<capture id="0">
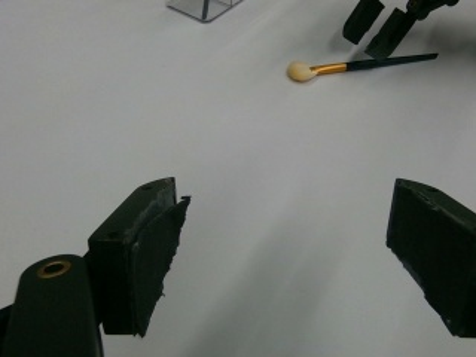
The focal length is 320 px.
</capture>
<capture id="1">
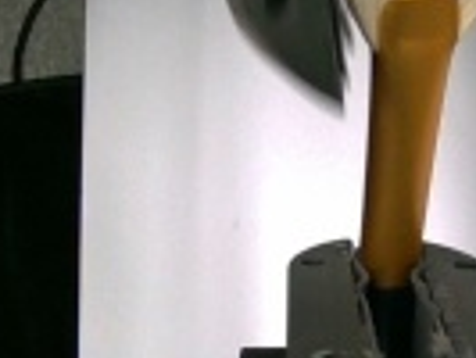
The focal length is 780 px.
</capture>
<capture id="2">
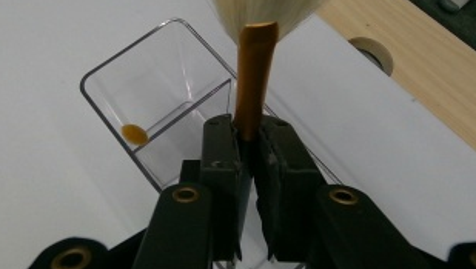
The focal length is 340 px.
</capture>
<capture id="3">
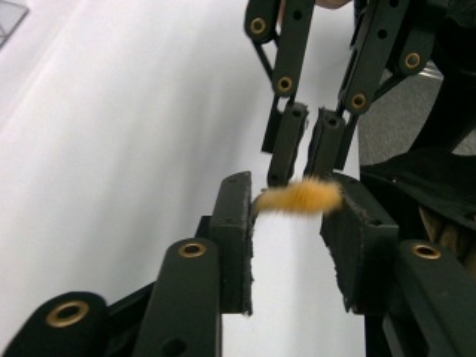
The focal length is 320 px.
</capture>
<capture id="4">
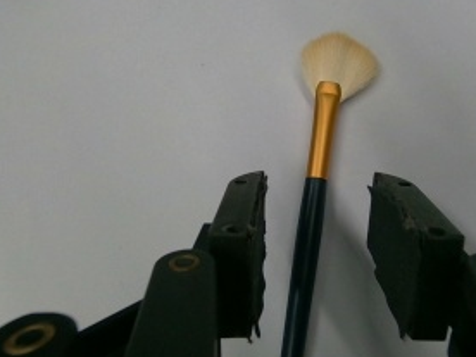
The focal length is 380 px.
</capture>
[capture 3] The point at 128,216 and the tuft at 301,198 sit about 152 mm from each other.
